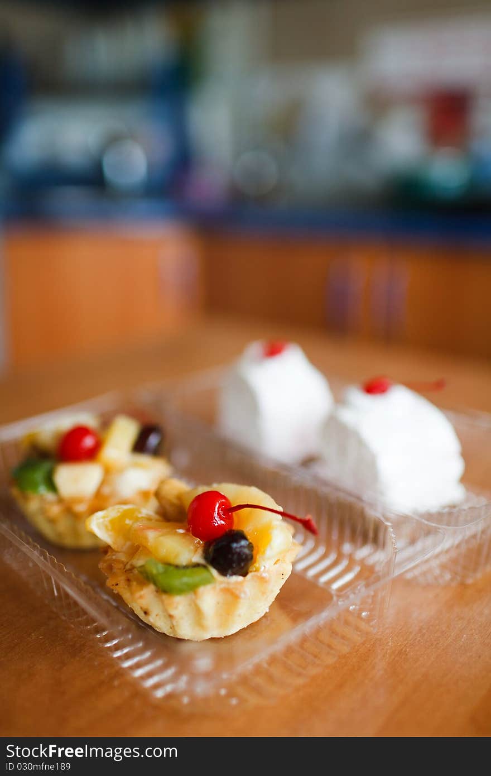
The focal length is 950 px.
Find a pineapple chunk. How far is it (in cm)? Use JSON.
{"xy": [144, 535], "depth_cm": 32.0}
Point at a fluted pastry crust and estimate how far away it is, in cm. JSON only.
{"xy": [203, 600], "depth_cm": 30.5}
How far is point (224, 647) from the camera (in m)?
0.312
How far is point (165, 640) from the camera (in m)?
0.313
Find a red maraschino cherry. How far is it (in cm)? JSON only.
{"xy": [222, 512], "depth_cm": 32.4}
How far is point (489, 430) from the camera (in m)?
0.461
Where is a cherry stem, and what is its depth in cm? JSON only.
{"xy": [302, 521], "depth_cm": 32.8}
